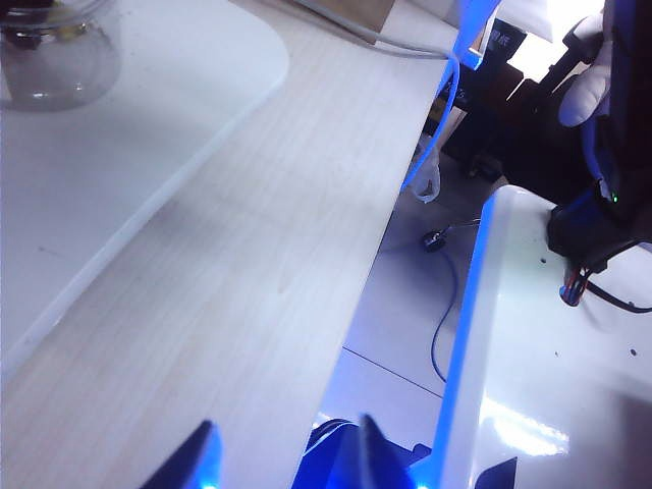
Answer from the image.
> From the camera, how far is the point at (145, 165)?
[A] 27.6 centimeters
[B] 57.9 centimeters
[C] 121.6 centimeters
A
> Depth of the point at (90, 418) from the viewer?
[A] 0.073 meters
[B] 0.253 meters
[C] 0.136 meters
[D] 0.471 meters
B
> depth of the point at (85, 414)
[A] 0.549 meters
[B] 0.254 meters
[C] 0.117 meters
B
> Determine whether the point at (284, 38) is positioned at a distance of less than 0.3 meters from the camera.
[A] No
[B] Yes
A
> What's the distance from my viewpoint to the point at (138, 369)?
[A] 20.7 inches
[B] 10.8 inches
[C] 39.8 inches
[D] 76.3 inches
B
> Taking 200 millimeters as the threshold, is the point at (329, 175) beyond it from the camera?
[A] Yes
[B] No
A
